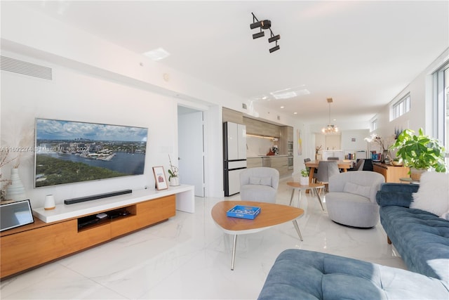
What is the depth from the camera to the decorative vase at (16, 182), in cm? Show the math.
Opposite edges: (16, 168), (16, 201)
Actual size parallel to the image plane ≈ 35.7 cm
Size in pixels = 201 - 168 = 33 px
Focal length ≈ 210 px
Depth = focal length · actual size / size in pixels = 210 · 35.7 / 33 = 227.2 cm
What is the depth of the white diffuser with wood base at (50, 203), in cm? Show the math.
Opposite edges: (49, 194), (49, 210)
Actual size parallel to the image plane ≈ 18.1 cm
Size in pixels = 210 - 194 = 16 px
Depth = focal length · actual size / size in pixels = 210 · 18.1 / 16 = 237.6 cm
